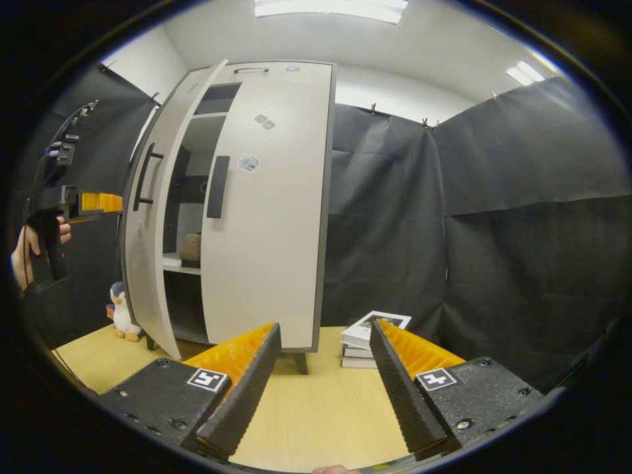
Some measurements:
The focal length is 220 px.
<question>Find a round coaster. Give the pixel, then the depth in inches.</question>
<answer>no round coaster visible</answer>
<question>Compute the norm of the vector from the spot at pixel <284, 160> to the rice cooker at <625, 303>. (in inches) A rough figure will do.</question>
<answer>not in this picture</answer>
